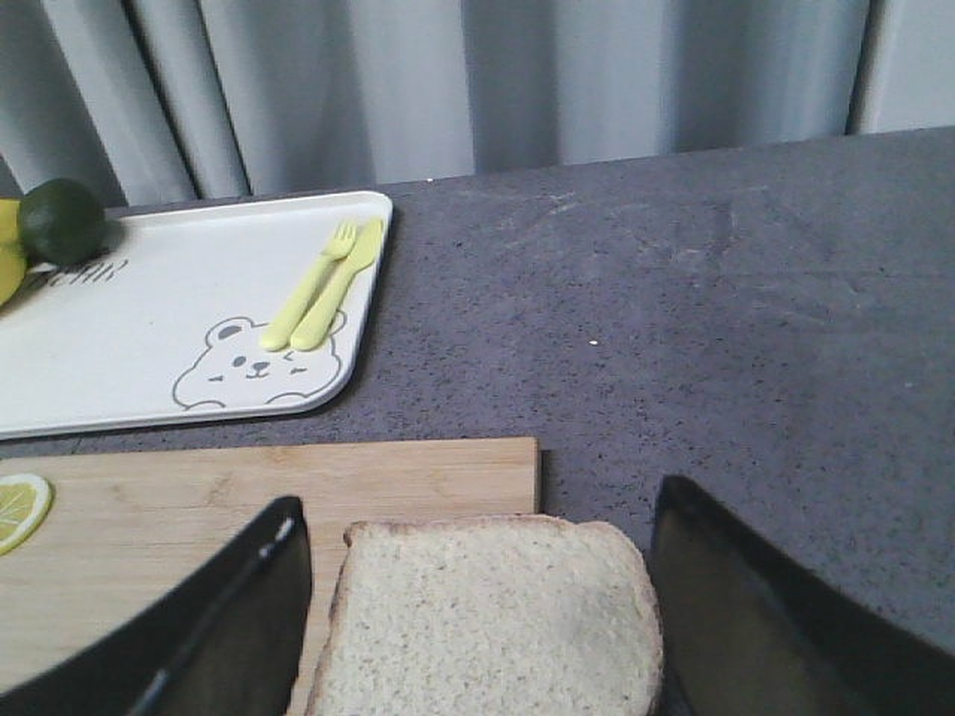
The Euclidean distance from the gripper fingertips to the bread is 20.7 cm.
The along-axis distance from the fingertips to the cutting board seen at (138, 518) works out to 23.3 cm.
Horizontally, the cutting board seen at (138, 518) is offset from the gripper to the left.
